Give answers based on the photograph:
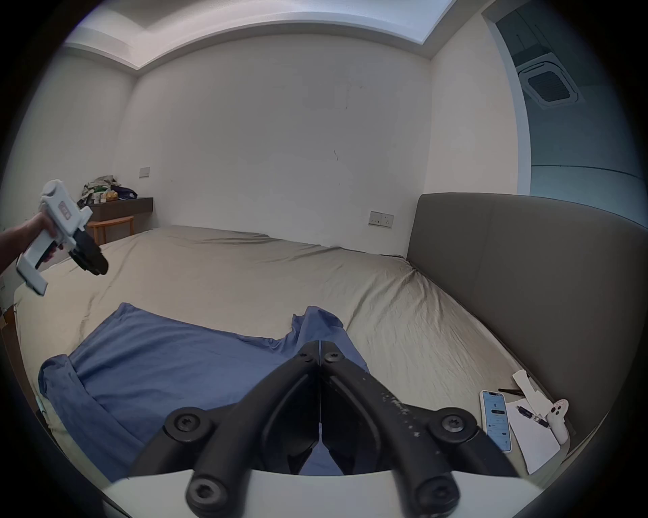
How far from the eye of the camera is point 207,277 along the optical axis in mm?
619

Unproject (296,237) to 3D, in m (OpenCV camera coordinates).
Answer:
(-0.200, -0.162, 1.365)

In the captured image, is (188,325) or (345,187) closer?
(188,325)

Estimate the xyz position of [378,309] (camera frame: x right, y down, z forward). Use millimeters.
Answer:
(179, 166, 605)

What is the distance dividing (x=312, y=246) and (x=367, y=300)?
71.8cm

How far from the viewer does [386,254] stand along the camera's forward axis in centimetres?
139.1

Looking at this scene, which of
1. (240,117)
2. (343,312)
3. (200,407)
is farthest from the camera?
(240,117)

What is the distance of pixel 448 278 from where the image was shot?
80.3 centimetres

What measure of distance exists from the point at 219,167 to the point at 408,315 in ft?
5.015

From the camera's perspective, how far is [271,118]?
1108 mm

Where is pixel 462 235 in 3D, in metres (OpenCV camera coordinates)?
(0.632, -0.110, 0.727)

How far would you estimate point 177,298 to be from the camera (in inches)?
17.84

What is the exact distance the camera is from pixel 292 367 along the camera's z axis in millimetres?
78

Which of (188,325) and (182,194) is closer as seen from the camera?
(188,325)

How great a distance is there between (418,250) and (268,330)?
1072 millimetres

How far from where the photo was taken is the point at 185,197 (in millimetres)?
1266

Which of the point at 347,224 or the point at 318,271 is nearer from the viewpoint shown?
the point at 318,271

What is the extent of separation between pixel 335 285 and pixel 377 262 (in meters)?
0.505

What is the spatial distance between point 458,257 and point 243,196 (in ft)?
4.595

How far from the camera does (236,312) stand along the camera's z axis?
0.471 m

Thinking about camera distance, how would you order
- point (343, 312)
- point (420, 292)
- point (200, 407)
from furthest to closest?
1. point (420, 292)
2. point (343, 312)
3. point (200, 407)

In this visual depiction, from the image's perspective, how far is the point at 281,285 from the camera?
67.1 cm

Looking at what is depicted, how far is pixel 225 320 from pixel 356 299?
1.412ft
